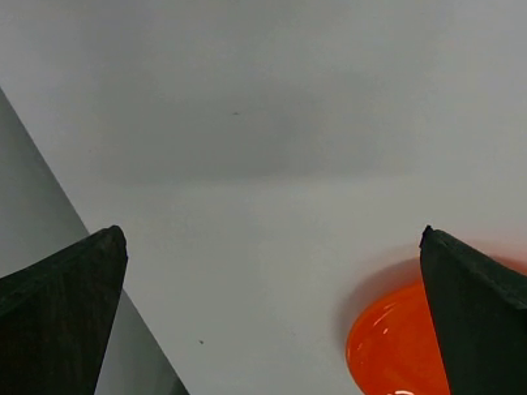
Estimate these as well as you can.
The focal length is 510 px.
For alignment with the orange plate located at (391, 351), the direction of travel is right.
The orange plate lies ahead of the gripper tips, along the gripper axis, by 0.034 meters.
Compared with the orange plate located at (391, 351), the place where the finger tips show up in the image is higher.
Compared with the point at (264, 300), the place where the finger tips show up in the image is higher.
